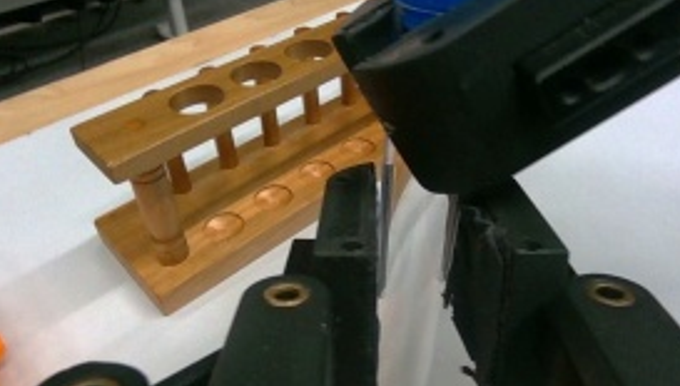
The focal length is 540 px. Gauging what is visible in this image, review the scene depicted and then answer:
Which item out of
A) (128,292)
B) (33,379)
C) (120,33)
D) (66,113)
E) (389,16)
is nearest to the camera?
(389,16)

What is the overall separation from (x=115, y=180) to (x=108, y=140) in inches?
0.68

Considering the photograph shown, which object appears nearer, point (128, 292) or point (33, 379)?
point (33, 379)

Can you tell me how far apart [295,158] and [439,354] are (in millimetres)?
137

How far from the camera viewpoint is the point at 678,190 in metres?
0.294

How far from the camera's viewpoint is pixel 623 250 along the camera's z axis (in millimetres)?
263

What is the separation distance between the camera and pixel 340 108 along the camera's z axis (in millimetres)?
343

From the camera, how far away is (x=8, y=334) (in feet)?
0.799

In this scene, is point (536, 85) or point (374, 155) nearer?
point (536, 85)

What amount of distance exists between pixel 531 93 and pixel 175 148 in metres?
0.163

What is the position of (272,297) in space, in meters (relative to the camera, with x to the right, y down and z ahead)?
(-0.009, 0.014, 0.071)

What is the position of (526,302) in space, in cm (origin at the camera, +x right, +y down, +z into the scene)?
(2.6, 1.5, 7.4)

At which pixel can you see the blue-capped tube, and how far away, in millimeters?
(412, 305), 90 millimeters

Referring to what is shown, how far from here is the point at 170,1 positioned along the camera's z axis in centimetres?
172.8

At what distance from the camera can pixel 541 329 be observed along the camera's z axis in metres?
0.076

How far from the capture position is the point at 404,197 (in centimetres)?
8.2

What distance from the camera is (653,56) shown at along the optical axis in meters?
0.066
